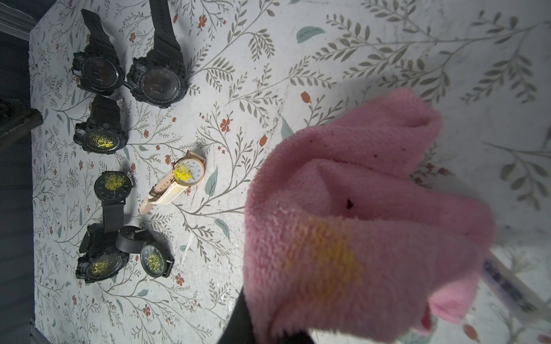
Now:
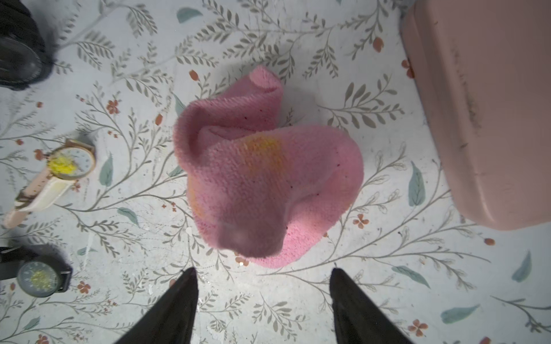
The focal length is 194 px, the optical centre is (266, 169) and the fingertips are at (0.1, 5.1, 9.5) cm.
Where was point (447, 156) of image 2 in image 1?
out of view
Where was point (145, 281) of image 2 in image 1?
[227, 296]
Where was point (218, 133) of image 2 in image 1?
[326, 170]
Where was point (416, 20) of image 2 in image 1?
out of view
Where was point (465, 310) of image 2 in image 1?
out of view
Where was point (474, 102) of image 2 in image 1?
out of view
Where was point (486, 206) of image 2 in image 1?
out of view
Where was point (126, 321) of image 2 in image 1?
[206, 326]
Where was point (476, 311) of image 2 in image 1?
out of view
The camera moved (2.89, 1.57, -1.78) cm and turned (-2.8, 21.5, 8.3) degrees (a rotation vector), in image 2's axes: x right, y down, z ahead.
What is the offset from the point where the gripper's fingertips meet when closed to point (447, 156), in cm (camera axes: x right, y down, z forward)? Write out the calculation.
Same point in image 1: out of view, so can't triangulate
Estimated depth ~ 14.8 cm
Right of the camera = (x - centre x) * depth / focal length = (447 - 266) * 14.8 / 194 = 13.8 cm
Down from the camera = (y - centre y) * depth / focal length = (156 - 169) * 14.8 / 194 = -1.0 cm
From the fingertips = (right, down, depth) - fingertips = (13.8, -1.0, 14.8) - (0.1, 5.1, 9.5) = (13.7, -6.1, 5.3) cm
Would closing now pinch that exact spot? no
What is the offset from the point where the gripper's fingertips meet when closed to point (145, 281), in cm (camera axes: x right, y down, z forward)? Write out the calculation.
Same point in image 1: (227, 296)
Lens distortion: small
Without the rotation = (227, 296) rotated by (2.8, -21.5, -8.3) degrees = (166, 310)
Parallax in y = 310 - 281 = 29 px
Pixels from centre = 310 - 169 = 141 px
Depth = (focal length * move down - pixels from centre * move ahead) / parallax = (194 * 1.57 - 141 * (-1.78)) / 29 = (304.58 - (-250.98)) / 29 = 555.56 / 29 = 19.2 cm
Right of the camera ~ -12.0 cm
Down from the camera ~ 10.4 cm
From the fingertips = (right, down, depth) - fingertips = (-12.0, 10.4, 19.2) - (0.1, 5.1, 9.5) = (-12.1, 5.3, 9.7) cm
Would closing now pinch that exact spot? no
